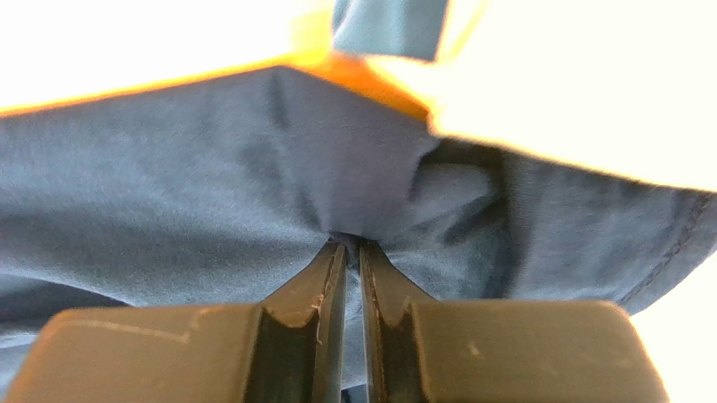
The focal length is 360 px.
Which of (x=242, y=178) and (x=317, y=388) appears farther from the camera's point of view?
(x=242, y=178)

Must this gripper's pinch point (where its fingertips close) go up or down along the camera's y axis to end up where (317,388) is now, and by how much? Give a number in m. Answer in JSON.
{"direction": "down", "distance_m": 0.018}

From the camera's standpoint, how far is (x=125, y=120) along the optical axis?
0.109 meters

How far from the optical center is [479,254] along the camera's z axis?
5.77 inches

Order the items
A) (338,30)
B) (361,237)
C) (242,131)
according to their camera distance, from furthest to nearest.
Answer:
(361,237), (242,131), (338,30)

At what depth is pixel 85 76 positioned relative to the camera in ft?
0.328

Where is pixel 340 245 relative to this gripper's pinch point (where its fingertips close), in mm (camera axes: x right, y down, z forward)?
(-4, -1, -22)

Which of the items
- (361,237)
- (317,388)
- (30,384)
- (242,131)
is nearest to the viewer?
(30,384)

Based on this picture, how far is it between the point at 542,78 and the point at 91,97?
0.440 feet

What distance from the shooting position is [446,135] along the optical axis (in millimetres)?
122

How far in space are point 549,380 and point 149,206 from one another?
130mm

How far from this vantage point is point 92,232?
12.8 centimetres

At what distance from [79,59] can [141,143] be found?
1.06 inches

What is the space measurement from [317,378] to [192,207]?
8.4 centimetres

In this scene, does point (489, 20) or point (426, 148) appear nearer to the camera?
point (489, 20)

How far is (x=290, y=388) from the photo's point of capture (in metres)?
0.055

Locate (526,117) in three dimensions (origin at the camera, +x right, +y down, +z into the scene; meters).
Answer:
(0.056, -0.027, 0.116)

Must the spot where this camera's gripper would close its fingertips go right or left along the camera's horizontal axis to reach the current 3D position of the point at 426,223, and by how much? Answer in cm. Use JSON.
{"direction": "right", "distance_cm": 2.8}

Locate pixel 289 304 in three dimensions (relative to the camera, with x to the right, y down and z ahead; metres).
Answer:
(-0.014, 0.022, 0.077)

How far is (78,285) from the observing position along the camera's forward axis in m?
0.131

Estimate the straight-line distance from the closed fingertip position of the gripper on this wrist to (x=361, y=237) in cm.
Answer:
1.3

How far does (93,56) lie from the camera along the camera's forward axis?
0.317ft

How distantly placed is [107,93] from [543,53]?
128mm

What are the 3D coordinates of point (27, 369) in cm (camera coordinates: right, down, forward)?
(-2.9, 1.5, 3.2)

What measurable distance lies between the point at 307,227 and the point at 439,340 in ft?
0.346

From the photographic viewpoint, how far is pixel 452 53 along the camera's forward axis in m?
0.104

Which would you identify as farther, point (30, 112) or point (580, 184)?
point (580, 184)
